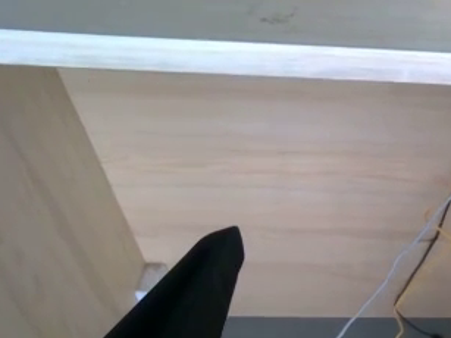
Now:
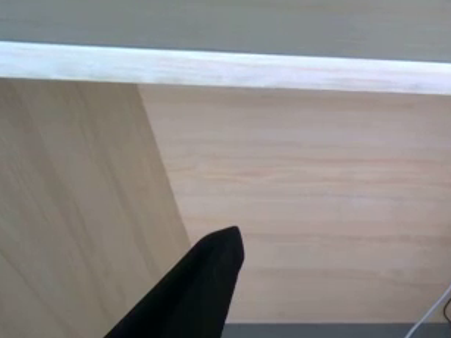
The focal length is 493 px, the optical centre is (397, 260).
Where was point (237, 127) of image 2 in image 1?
[165, 117]
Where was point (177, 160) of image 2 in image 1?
[109, 151]
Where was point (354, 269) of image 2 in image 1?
[301, 262]
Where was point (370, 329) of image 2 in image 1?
[323, 323]
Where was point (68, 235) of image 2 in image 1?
out of view
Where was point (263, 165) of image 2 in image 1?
[196, 156]
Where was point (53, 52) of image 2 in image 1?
out of view
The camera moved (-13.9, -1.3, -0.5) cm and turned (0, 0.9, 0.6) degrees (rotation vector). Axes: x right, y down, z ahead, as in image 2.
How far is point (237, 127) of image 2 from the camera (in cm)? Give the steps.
In image 1: (165, 117)
Lens distortion: small
Corrected for the turn = (165, 117) rotated by (0, -0.9, -0.6) degrees = (154, 118)
Disparity in x = 154 - 237 = -83 px
Pixels from centre = 154 - 397 = -243 px
Depth = (focal length × move right - pixels from centre × move ahead) / disparity = (493 × (-13.9) - (-243) × (-0.5)) / (-83) = (-6852.7 - 121.5) / (-83) = -6974.2 / (-83) = 84.0 cm
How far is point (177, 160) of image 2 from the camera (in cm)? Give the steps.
In image 1: (109, 151)
Lens distortion: small
Corrected for the turn = (109, 151) rotated by (0, -0.9, -0.6) degrees = (97, 153)
Disparity in x = 97 - 177 = -80 px
Pixels from centre = 97 - 397 = -300 px
Depth = (focal length × move right - pixels from centre × move ahead) / disparity = (493 × (-13.9) - (-300) × (-0.5)) / (-80) = (-6852.7 - 150) / (-80) = -7002.7 / (-80) = 87.5 cm
